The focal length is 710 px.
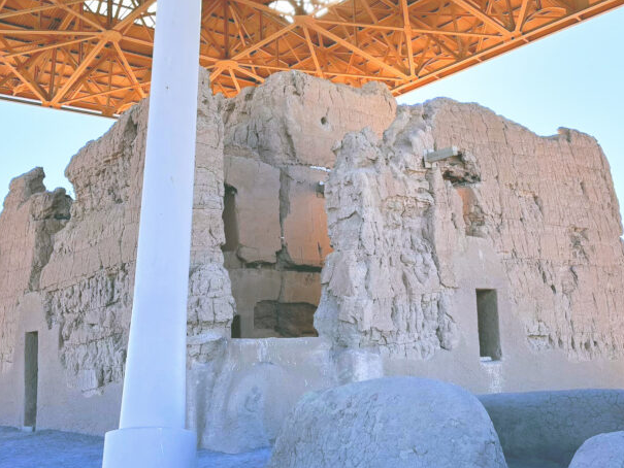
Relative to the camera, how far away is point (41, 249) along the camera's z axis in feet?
43.4

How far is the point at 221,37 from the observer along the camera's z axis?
67.9 feet

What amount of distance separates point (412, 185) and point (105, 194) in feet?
15.7

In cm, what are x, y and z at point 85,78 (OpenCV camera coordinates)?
(-662, -455, 2088)

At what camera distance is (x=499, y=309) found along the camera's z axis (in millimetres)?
10852

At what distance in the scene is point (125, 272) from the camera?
10.2 metres

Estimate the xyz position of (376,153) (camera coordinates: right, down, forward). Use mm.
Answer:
(934, -1165, 10169)

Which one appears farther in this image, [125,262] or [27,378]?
[27,378]

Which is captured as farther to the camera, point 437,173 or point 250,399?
point 437,173

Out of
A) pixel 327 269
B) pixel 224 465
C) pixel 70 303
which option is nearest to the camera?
pixel 224 465

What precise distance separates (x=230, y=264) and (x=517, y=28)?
10.5 meters

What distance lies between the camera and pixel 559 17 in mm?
17763

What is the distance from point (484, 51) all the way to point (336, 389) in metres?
14.9

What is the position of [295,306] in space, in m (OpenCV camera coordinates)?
(-0.27, 1.19, 11.90)

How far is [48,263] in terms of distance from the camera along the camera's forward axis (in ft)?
41.0

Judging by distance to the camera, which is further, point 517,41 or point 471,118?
point 517,41

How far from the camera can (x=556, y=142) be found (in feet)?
41.2

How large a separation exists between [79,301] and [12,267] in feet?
10.9

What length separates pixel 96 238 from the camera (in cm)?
1110

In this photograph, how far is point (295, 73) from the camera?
1257 cm

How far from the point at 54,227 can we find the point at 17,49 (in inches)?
274

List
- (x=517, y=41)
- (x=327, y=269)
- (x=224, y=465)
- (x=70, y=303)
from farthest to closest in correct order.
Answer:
(x=517, y=41) > (x=70, y=303) > (x=327, y=269) > (x=224, y=465)

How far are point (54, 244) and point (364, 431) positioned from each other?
918 centimetres
